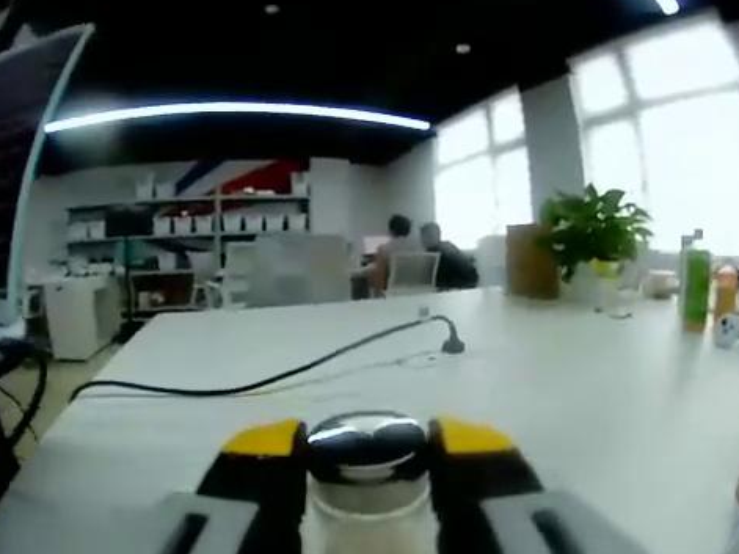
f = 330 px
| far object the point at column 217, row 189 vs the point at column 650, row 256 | The point at column 217, row 189. |
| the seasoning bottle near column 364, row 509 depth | 3.2 inches. |
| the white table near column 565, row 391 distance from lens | 12.3 inches. |
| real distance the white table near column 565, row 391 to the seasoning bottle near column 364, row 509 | 13.0 inches. |
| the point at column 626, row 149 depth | 72.8 inches. |
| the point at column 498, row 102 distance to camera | 122.0 inches. |
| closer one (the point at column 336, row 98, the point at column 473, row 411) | The point at column 473, row 411. |
